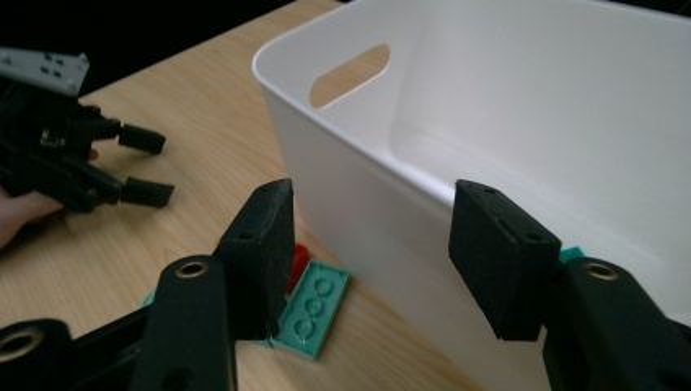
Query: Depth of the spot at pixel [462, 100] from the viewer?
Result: It's roughly 30.5cm from the lens.
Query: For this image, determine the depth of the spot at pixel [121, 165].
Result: About 37.4cm from the camera.
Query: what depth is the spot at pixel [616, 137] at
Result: 23.2cm or so.
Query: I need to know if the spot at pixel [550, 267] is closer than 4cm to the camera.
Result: no
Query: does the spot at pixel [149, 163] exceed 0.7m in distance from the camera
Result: no
